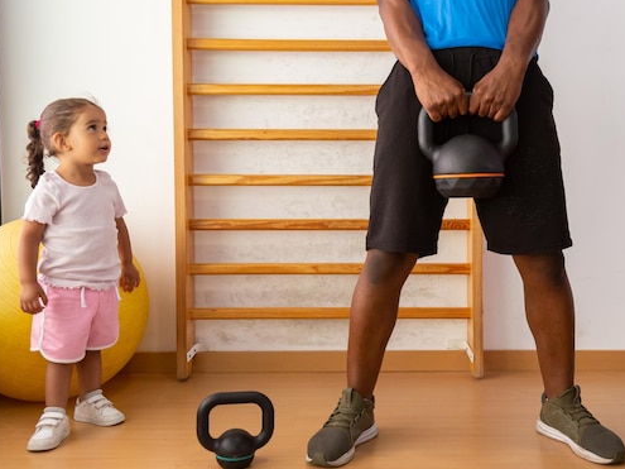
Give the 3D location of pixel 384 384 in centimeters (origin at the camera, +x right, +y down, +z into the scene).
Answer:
(25, 52, 269)

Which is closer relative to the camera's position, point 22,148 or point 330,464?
point 330,464

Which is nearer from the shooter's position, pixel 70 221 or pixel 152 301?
pixel 70 221

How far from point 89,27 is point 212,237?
882 millimetres

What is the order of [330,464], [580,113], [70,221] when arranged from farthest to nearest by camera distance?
[580,113]
[70,221]
[330,464]

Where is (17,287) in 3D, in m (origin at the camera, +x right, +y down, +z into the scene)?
(-0.86, 0.15, 2.30)

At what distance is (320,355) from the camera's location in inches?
113

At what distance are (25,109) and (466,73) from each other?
173cm

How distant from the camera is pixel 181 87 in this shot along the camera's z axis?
2.73 metres

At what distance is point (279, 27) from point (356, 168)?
585mm

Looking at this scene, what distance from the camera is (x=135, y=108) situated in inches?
113

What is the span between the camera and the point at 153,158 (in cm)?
288

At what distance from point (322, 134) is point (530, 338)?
107cm

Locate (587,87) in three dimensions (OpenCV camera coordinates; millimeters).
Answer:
(1000, -532, 2824)

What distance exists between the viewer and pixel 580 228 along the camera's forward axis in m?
2.84

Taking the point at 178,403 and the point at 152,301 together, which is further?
the point at 152,301

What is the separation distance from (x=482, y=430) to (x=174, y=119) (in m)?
1.46

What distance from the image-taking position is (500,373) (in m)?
2.81

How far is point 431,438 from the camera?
2082mm

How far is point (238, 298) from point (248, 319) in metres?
0.12

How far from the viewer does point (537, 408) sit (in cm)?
235

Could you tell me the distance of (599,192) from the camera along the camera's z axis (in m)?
2.83

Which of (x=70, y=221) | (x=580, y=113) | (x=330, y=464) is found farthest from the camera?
(x=580, y=113)
